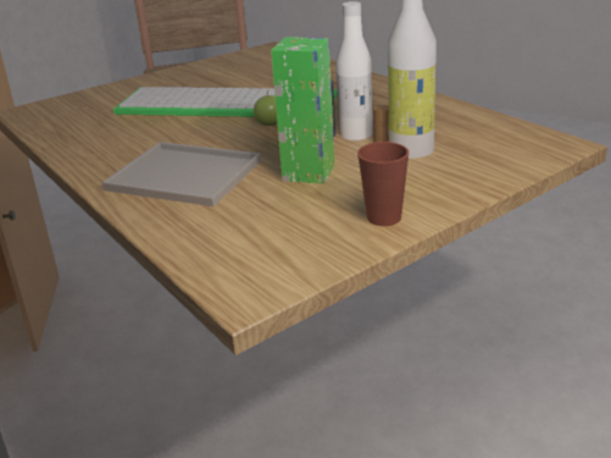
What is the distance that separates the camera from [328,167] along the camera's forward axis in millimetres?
1094

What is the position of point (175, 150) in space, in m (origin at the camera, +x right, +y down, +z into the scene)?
(-0.228, -0.137, 1.219)

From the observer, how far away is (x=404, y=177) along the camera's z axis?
0.927 m

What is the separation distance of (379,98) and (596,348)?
3.210 ft

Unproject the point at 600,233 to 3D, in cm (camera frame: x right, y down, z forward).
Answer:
(100.0, 1.5, 235.6)

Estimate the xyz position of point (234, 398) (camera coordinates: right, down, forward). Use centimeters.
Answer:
(-17.8, 42.4, 180.9)

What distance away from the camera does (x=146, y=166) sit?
116.9 cm

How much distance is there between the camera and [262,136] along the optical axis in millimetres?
1260

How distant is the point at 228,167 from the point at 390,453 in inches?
32.93

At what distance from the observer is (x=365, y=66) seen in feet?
3.799

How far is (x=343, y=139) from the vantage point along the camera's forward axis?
1223 mm

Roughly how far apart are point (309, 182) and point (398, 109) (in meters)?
0.188

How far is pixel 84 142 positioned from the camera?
128.7 cm

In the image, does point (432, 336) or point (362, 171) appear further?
point (432, 336)

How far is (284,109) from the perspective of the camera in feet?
3.384

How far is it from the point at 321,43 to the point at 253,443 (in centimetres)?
103.2

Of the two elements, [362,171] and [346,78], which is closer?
[362,171]

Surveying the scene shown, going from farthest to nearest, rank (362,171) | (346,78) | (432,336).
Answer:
(432,336), (346,78), (362,171)

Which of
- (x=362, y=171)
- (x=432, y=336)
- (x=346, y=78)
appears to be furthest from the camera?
(x=432, y=336)

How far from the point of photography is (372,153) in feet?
3.142

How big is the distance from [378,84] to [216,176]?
0.507 m

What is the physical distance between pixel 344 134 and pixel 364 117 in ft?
0.157
